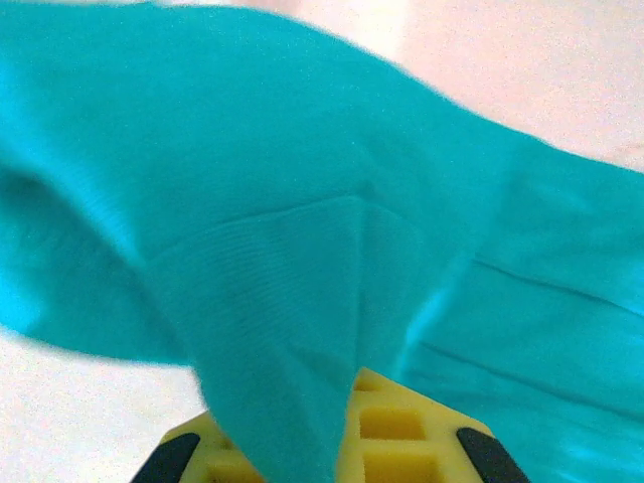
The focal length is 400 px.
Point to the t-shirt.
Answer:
(302, 201)

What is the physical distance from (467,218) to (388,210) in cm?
5.3

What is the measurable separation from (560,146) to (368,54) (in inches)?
5.18

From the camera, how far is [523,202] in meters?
0.234

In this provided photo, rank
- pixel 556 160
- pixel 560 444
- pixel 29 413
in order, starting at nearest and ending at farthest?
pixel 560 444, pixel 556 160, pixel 29 413

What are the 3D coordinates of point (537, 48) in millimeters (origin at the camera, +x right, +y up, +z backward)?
(133, 119, -242)

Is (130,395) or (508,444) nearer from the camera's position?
(508,444)

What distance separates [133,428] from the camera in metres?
0.252

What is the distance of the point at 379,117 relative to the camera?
0.241 metres

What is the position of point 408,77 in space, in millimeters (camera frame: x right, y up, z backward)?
(55, 104, -252)

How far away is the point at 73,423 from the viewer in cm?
25.8

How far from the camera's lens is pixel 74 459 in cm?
25.5

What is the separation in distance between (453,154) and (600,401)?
15.8 centimetres

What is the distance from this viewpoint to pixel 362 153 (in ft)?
0.726

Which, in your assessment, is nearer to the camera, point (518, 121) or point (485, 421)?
point (485, 421)

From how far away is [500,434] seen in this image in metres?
0.214

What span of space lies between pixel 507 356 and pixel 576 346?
0.120 ft

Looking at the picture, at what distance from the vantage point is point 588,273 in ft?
0.722
